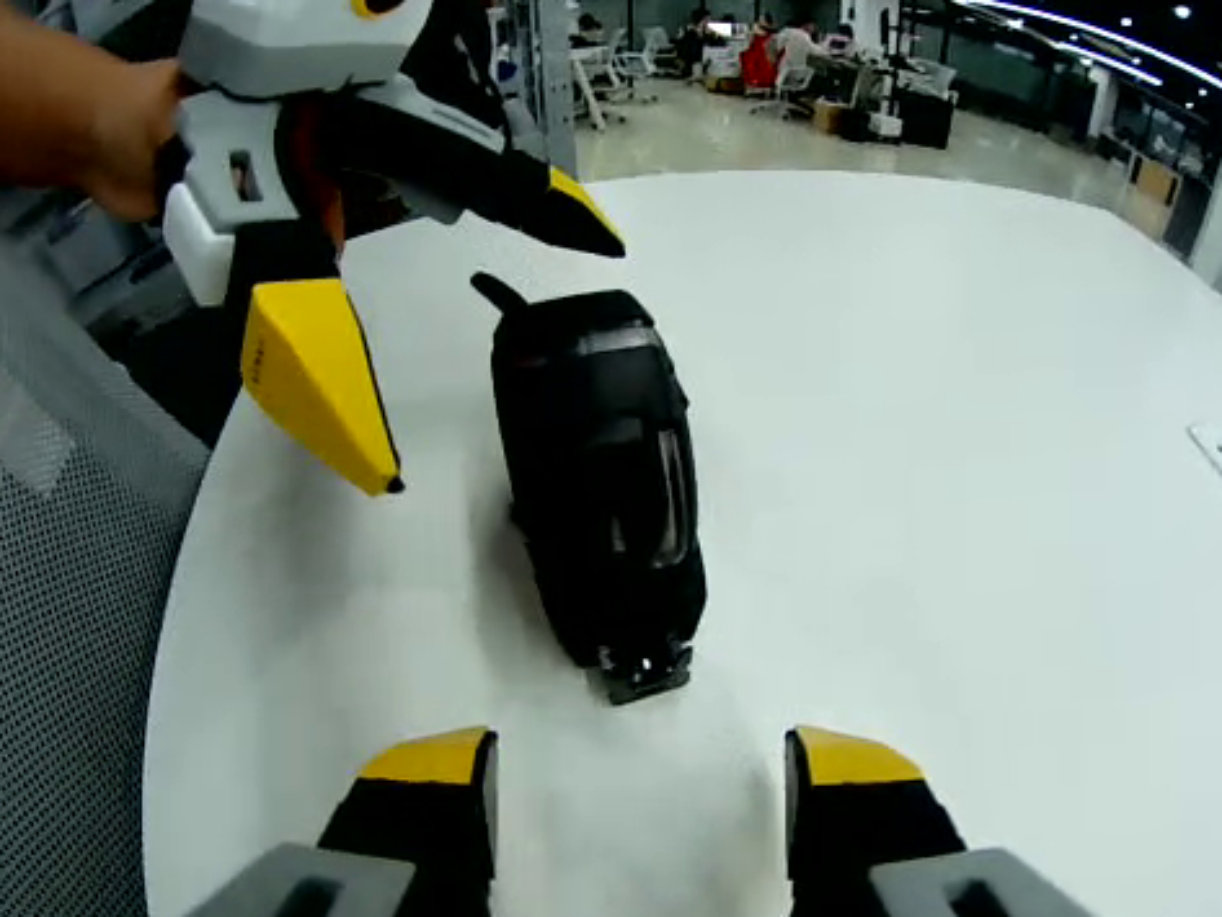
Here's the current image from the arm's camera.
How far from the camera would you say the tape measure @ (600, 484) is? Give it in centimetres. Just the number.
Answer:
12.6
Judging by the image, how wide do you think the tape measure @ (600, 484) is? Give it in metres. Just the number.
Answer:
0.047
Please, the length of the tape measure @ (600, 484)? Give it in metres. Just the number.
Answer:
0.113
